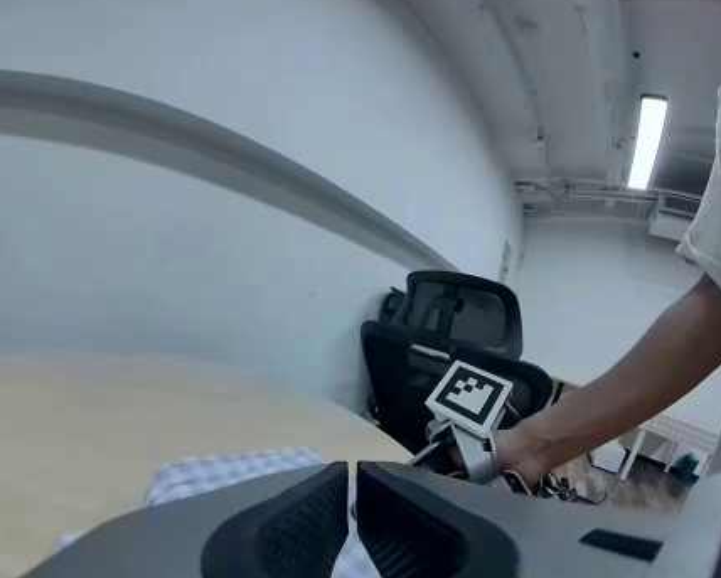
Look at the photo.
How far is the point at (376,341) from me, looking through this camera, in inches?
roughly 27.5 in
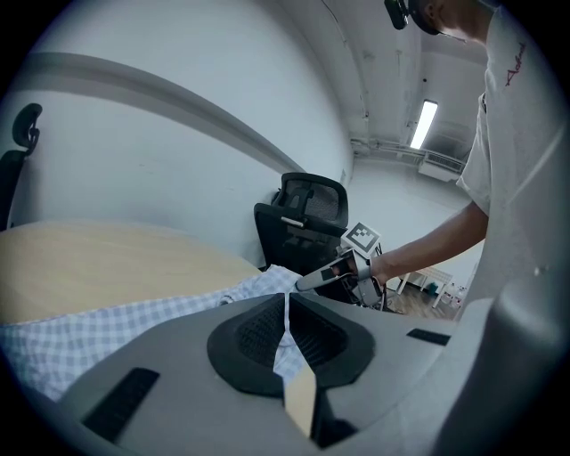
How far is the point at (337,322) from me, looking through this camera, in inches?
roughly 2.4 in
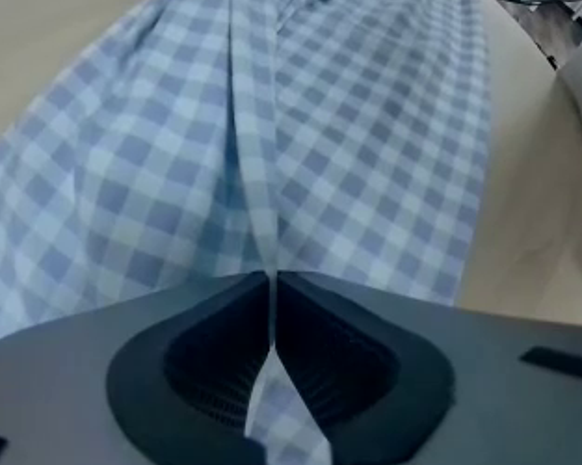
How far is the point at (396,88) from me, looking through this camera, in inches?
roughly 6.5 in
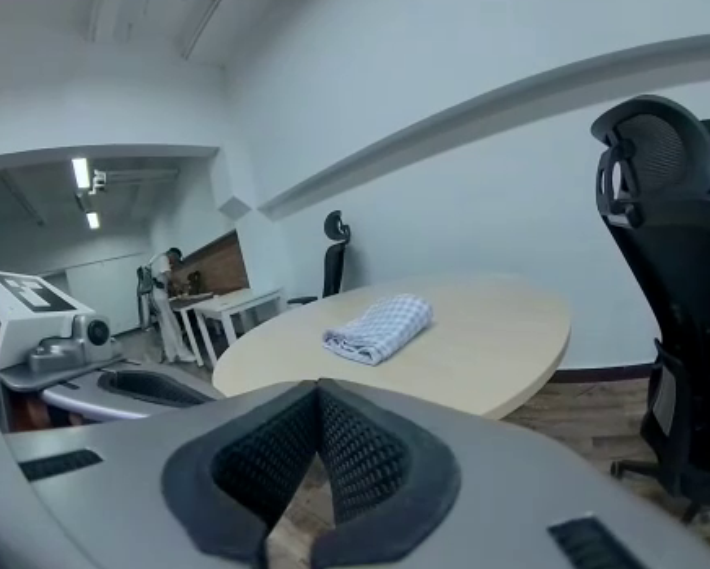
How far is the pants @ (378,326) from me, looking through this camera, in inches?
roughly 22.1 in
